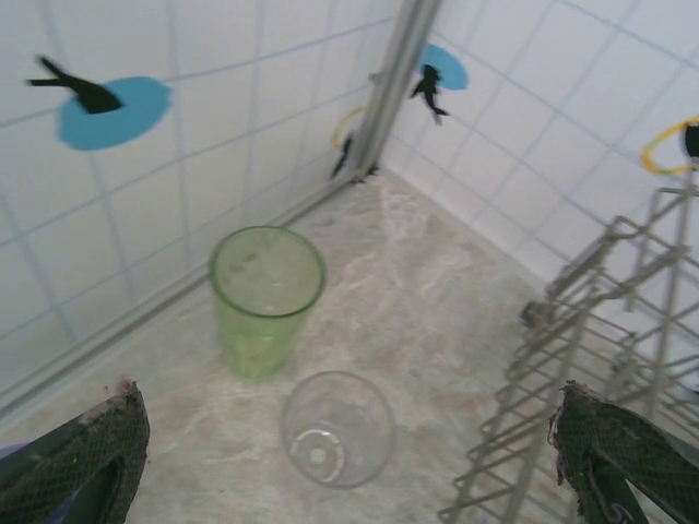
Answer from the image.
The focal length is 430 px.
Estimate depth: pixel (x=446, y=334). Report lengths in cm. 49.0cm
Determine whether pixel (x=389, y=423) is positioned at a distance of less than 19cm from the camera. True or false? False
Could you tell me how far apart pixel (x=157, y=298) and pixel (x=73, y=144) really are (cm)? 21.7cm
